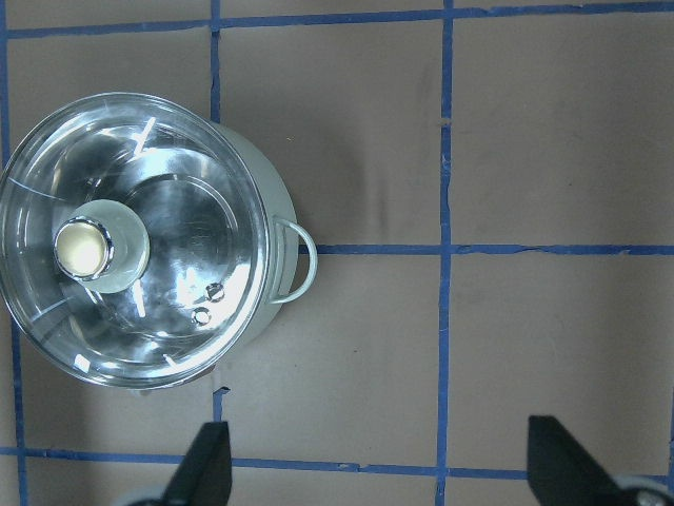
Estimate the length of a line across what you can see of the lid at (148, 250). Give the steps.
True size ≈ 24.3 cm
Opposite edges: (52, 114), (225, 358)
Apparent size = sqrt((225 - 52)^2 + (358 - 114)^2) = 299 px
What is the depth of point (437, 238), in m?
0.51
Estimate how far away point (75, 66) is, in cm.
53.3
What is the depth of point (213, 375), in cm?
54.3
